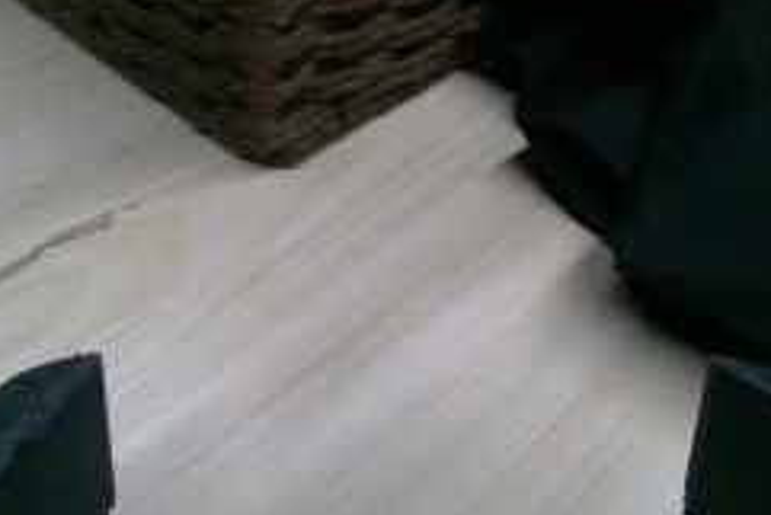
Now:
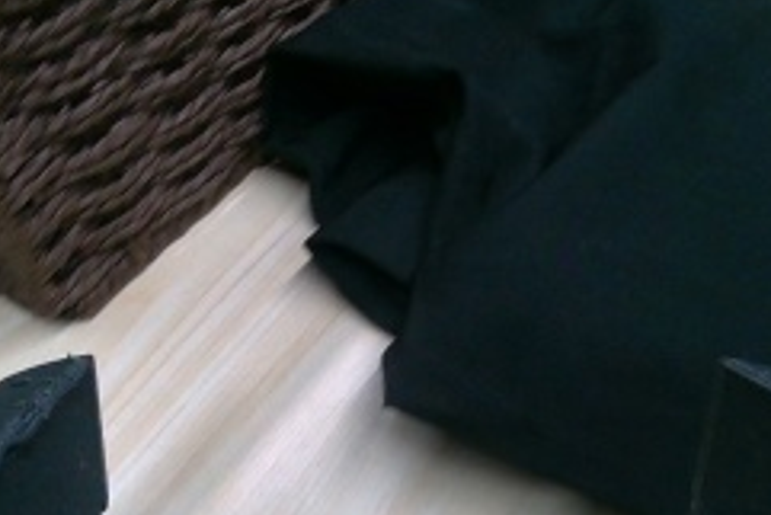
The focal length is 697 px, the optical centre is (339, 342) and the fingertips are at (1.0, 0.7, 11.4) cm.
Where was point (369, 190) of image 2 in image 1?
[591, 91]
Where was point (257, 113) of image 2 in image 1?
[481, 8]
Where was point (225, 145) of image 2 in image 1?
[446, 32]
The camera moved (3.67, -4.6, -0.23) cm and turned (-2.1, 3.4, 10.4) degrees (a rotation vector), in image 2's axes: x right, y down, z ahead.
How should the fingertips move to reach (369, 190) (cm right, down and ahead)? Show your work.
Match in image 1: (591, 91)
Lens distortion: small
Corrected for the turn = (591, 91) rotated by (2.1, -3.4, -10.4) degrees = (498, 29)
Shift in y = 29 - 190 = -161 px
Pixels from centre = 29 - 342 = -313 px
Depth = (focal length * move down - pixels from centre * move ahead) / shift = (697 * (-4.6) - (-313) * (-0.23)) / (-161) = (-3206.2 - 71.99) / (-161) = -3278.19 / (-161) = 20.4 cm
Right of the camera = (x - centre x) * depth / focal length = (369 - 339) * 20.4 / 697 = 0.9 cm
Down from the camera = (y - centre y) * depth / focal length = (190 - 342) * 20.4 / 697 = -4.4 cm
From the fingertips = (right, down, depth) - fingertips = (0.9, -4.4, 20.4) - (1.0, 0.7, 11.4) = (-0.1, -5.1, 9.0) cm
Would the fingertips close on that exact spot? no
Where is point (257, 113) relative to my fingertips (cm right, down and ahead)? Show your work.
Match in image 1: (481, 8)
Lens distortion: small
Corrected for the turn = (481, 8) rotated by (2.1, -3.4, -10.4) degrees = (376, -38)
Shift in y = -38 - 113 = -151 px
Pixels from centre = -38 - 342 = -380 px
Depth = (focal length * move down - pixels from centre * move ahead) / shift = (697 * (-4.6) - (-380) * (-0.23)) / (-151) = (-3206.2 - 87.4) / (-151) = -3293.6 / (-151) = 21.8 cm
Right of the camera = (x - centre x) * depth / focal length = (257 - 339) * 21.8 / 697 = -2.6 cm
Down from the camera = (y - centre y) * depth / focal length = (113 - 342) * 21.8 / 697 = -7.2 cm
From the fingertips = (right, down, depth) - fingertips = (-2.6, -7.2, 21.8) - (1.0, 0.7, 11.4) = (-3.6, -7.9, 10.4) cm
Would the fingertips close on that exact spot? no
